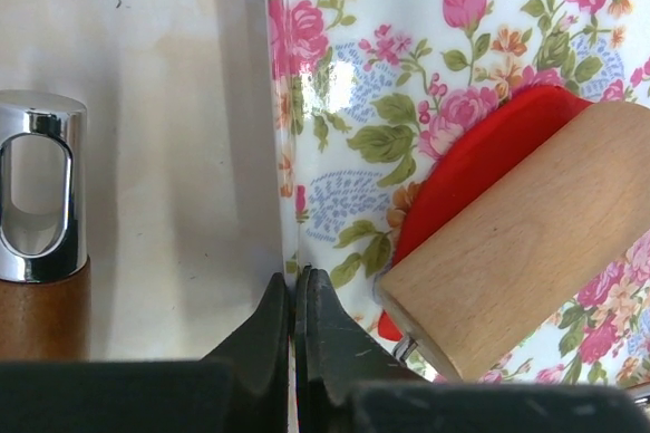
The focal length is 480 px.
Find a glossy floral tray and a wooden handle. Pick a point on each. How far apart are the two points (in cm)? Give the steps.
Glossy floral tray: pixel (417, 35), depth ~ 13.6 cm
Wooden handle: pixel (508, 259), depth ~ 13.4 cm
Difference in the image plane ~ 6.8 cm
Depth difference = 13.6 - 13.4 = 0.2 cm
Straight-line distance = sqrt(difference in the image plane**2 + depth difference**2) = sqrt(6.8**2 + 0.2**2) = 6.8 cm
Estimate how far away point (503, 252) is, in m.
0.135
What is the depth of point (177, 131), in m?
0.125
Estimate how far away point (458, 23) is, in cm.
14.0
